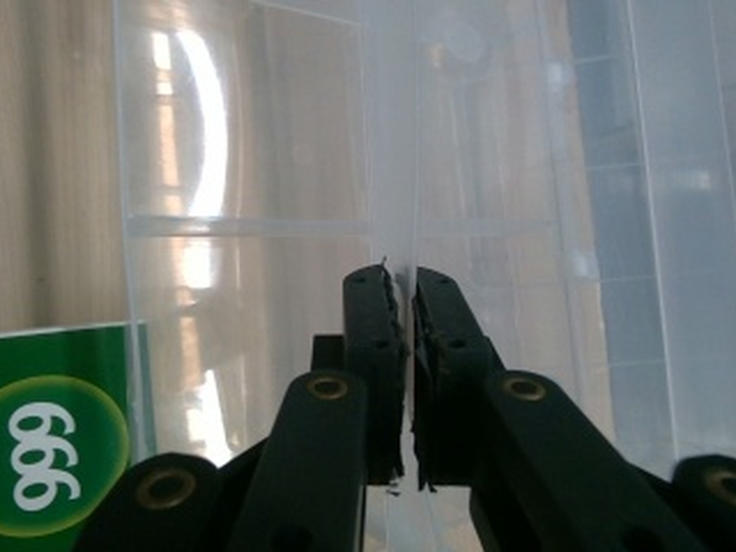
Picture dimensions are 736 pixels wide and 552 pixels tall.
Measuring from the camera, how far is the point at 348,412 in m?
0.067

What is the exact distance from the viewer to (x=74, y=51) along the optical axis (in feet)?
0.837

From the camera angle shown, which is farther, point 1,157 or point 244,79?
point 244,79

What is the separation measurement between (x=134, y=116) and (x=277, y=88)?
8.9 centimetres

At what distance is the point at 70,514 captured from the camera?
0.536 feet

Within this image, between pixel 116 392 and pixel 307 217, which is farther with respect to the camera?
pixel 307 217

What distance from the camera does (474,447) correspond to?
0.080 m

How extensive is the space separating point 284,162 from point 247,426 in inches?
6.27

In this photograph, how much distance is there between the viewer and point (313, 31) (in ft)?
1.090

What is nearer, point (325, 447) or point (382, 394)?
point (325, 447)

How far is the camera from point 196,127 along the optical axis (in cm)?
28.4

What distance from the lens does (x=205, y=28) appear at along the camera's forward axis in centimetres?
29.4

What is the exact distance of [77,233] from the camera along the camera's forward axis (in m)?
0.247

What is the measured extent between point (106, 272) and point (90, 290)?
1.2 cm

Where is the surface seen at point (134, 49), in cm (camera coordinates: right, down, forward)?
(-12.9, -12.6, 27.1)

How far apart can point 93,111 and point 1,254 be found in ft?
0.283

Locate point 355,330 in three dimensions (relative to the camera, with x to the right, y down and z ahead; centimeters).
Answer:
(-0.2, 0.9, 8.6)
